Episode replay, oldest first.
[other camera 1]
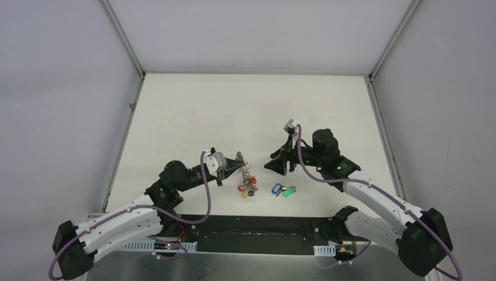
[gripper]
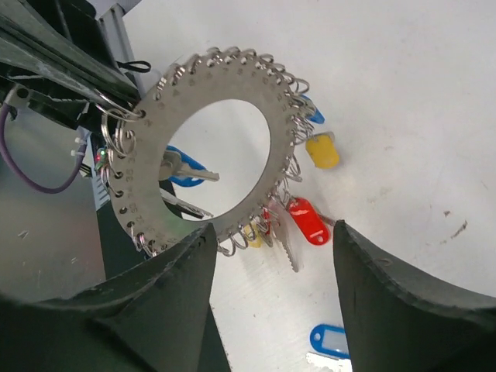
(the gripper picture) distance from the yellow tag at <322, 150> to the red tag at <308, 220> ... 6.6 cm
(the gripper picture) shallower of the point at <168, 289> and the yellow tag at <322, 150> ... The point at <168, 289>
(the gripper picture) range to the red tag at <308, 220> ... 29.9 cm
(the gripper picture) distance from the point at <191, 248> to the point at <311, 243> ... 21.5 cm
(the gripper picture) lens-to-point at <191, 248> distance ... 10.9 cm
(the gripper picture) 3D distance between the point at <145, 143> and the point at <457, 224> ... 23.6 cm
